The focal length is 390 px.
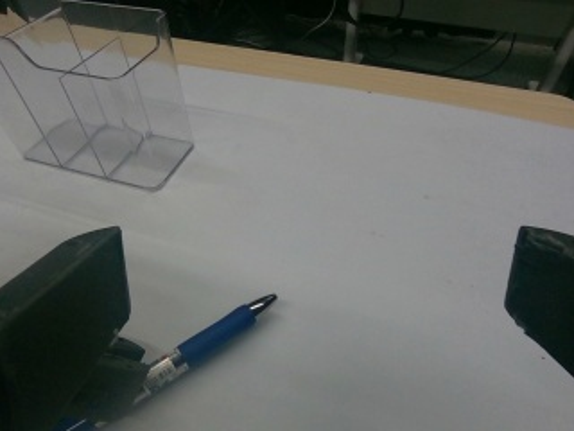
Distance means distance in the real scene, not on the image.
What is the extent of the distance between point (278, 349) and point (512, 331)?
11.9 cm

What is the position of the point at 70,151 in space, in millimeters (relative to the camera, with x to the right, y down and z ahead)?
(-152, -45, 270)

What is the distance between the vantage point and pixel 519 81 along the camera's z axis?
150.1cm

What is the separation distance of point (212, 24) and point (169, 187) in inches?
65.28

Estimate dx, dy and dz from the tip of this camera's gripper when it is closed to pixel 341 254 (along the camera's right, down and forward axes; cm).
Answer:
(2.6, 1.7, 12.2)

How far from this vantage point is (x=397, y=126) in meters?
0.320

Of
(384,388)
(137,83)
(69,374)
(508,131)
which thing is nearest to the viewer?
(69,374)

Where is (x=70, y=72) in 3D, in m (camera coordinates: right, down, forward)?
(-0.122, -0.080, 0.216)

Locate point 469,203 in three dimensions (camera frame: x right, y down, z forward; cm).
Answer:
(12.1, -0.8, 26.2)

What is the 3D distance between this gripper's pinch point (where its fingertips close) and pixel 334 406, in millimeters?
104

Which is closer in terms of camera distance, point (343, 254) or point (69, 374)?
point (69, 374)

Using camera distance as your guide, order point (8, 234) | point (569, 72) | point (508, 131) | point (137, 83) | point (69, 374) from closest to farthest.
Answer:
point (69, 374) → point (137, 83) → point (8, 234) → point (508, 131) → point (569, 72)

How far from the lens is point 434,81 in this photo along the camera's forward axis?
1.343 feet

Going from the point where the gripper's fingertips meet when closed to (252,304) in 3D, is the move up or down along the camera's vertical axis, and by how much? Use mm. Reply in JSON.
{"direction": "down", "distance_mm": 40}

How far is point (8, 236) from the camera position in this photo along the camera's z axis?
24.7 centimetres

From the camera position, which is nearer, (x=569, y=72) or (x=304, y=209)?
(x=304, y=209)

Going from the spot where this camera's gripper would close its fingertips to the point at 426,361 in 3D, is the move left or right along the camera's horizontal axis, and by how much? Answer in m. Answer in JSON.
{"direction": "right", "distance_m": 0.061}

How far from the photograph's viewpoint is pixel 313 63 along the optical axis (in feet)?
1.447

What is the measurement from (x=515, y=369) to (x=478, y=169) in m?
0.147

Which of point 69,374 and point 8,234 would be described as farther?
point 8,234

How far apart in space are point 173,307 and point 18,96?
0.171 meters

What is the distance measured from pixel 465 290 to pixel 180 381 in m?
0.158

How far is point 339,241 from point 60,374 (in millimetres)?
192

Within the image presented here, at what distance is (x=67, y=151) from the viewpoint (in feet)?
0.890

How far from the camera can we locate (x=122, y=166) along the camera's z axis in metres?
0.262

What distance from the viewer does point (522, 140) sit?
0.307 meters

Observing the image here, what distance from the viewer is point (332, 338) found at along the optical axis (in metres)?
0.199
